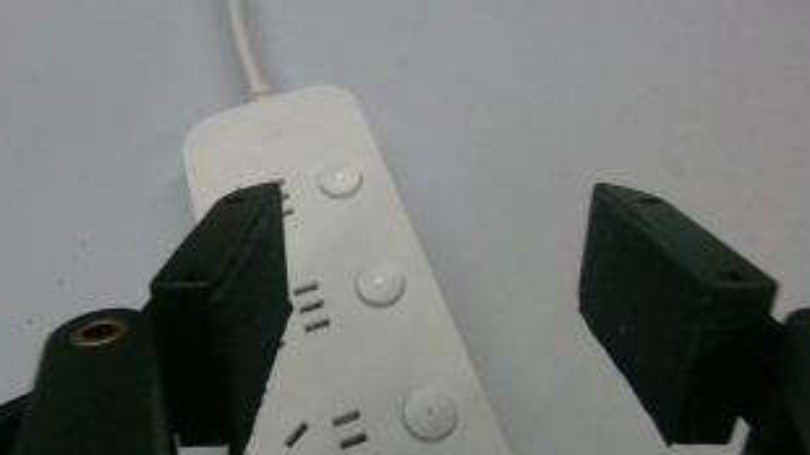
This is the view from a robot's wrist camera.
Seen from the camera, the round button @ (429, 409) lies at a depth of 15.7 cm.
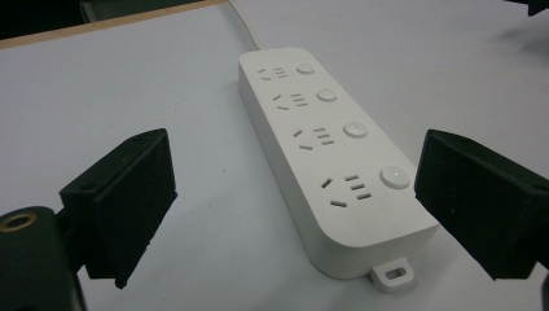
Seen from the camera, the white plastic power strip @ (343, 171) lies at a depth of 15.3 cm.
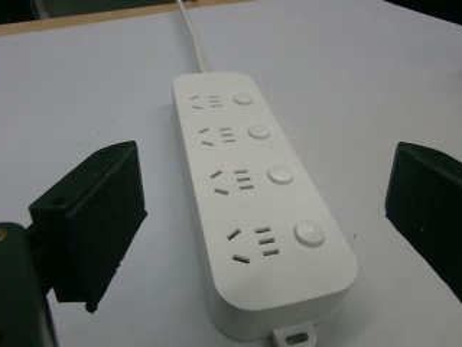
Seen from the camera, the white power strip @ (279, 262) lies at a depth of 14.2 cm.
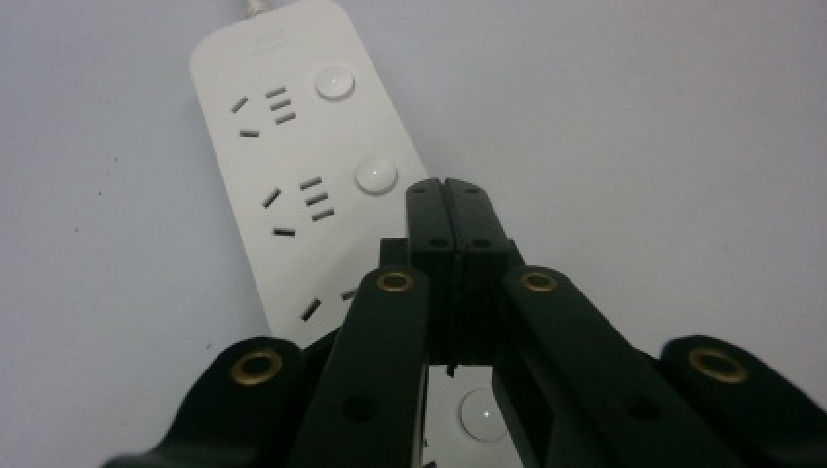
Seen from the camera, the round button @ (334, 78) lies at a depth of 16.2 cm.
